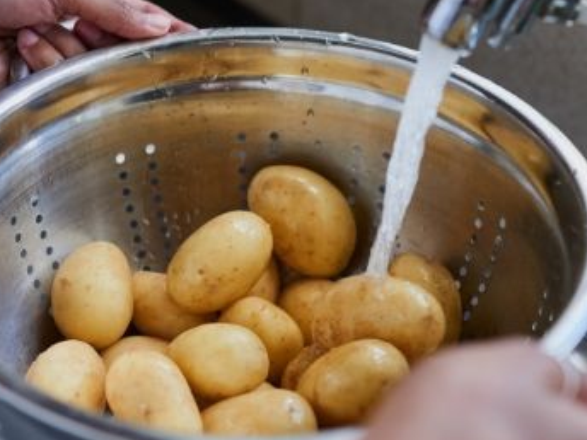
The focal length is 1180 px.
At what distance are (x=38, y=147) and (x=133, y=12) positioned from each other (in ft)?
0.34

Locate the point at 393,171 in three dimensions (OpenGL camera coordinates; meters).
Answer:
(0.05, 0.02, -0.59)

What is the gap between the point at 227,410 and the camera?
0.56m

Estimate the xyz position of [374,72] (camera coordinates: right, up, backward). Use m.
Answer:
(0.04, 0.08, -0.62)

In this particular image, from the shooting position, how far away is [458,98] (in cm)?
59

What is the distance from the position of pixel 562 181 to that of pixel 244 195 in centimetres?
21

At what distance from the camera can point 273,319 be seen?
0.63 m

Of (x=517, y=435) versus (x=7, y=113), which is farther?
(x=7, y=113)

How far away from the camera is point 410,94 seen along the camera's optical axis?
551 mm

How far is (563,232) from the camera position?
54 centimetres

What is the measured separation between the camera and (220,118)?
25.7 inches

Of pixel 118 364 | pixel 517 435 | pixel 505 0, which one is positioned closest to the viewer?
pixel 517 435

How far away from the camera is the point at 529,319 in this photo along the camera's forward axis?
58 centimetres

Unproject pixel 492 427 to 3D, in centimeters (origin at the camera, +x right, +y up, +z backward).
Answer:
(6, -6, -36)

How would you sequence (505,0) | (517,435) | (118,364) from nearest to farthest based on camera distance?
(517,435) < (505,0) < (118,364)

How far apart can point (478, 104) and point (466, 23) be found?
0.10 metres

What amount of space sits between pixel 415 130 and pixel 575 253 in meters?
0.10

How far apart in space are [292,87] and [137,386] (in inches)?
7.3

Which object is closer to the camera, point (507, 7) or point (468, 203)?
point (507, 7)

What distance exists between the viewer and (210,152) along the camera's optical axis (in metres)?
0.66

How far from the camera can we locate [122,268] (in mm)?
636

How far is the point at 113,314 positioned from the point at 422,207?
177 millimetres
